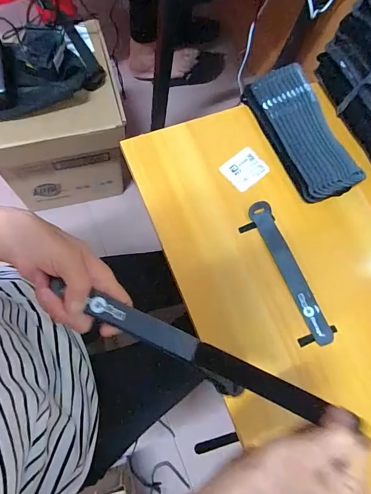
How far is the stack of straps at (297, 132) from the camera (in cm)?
47.0
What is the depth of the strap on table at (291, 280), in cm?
43.3
